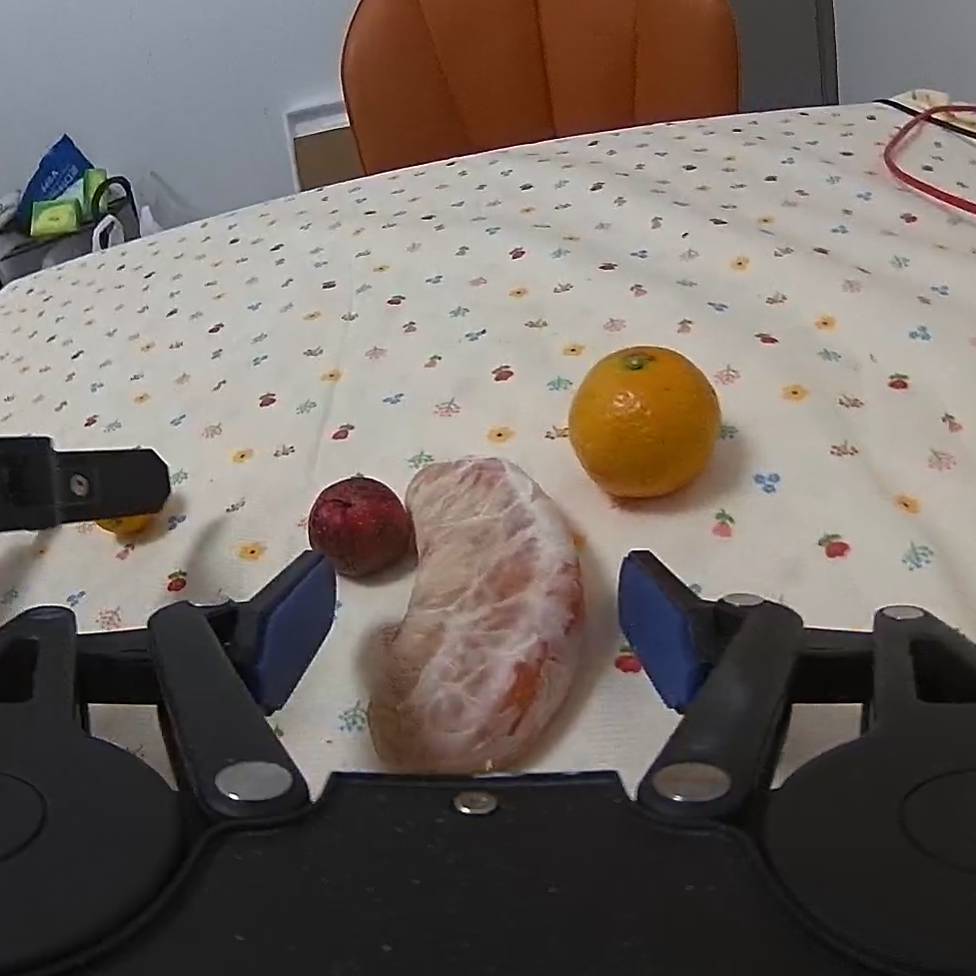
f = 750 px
Side to side, the width of the larger orange is about 3.9 centimeters.
From the viewpoint of this photo, the peeled pomelo segment is 15.0 centimeters away.
Measured in 3D, the distance from the dark red fruit at column 357, row 526 to the peeled pomelo segment at column 487, row 619 is 5.0 centimeters.
Judging by eye, the dark red fruit is 18.6 centimeters from the camera.
